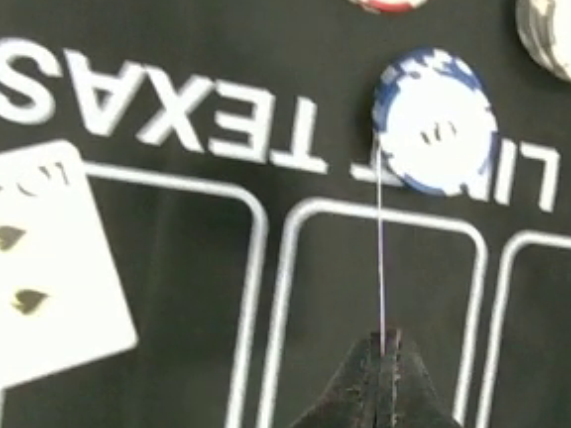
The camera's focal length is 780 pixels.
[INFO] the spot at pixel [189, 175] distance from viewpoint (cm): 24.6
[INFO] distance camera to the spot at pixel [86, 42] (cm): 23.9
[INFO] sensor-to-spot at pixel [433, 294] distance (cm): 26.4
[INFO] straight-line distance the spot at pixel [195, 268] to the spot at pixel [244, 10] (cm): 8.1
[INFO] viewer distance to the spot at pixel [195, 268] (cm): 24.7
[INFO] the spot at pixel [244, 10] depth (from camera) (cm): 24.9
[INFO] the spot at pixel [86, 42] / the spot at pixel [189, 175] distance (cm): 4.7
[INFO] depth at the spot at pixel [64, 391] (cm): 24.0
